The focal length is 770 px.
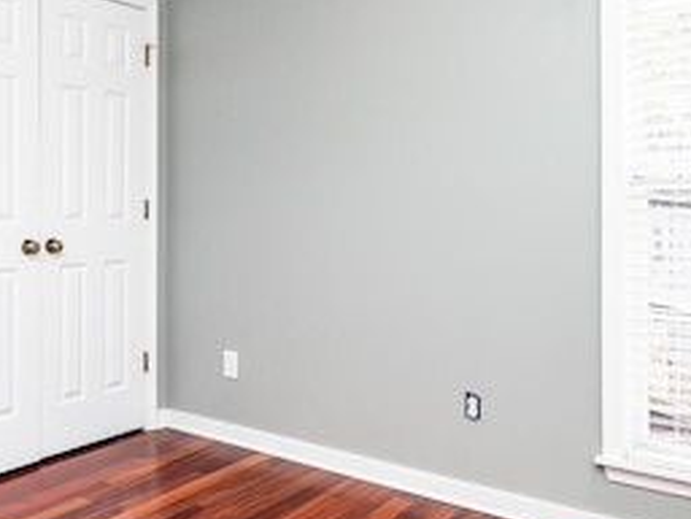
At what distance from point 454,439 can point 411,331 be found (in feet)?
1.50

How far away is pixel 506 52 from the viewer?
2979mm

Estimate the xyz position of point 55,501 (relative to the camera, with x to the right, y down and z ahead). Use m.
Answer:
(-1.14, 0.95, 2.85)

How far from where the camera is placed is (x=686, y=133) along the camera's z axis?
2.71 m

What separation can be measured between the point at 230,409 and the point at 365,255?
109 centimetres

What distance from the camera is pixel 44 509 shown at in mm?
2766

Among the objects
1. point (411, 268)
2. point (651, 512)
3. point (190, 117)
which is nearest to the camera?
point (651, 512)

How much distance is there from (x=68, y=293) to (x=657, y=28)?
2.56 metres

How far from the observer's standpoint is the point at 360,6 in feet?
10.9

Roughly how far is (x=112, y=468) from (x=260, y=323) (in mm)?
961

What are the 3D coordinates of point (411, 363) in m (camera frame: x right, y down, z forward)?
(0.25, 0.43, 3.20)

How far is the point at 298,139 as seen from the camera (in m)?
3.52

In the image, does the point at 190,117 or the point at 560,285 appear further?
the point at 190,117

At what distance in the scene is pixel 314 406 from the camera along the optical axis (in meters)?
3.47

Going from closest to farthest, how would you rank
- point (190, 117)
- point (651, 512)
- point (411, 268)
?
point (651, 512), point (411, 268), point (190, 117)

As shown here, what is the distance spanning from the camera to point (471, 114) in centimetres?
305

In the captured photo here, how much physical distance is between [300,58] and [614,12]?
1305mm

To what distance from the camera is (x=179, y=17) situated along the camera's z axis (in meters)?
3.93

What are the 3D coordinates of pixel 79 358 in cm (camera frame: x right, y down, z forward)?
(-127, 47, 351)

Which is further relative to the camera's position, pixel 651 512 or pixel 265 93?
pixel 265 93

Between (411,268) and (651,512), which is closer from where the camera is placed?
(651,512)

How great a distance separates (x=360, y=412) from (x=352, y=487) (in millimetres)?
325

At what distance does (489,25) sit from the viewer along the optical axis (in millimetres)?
3020
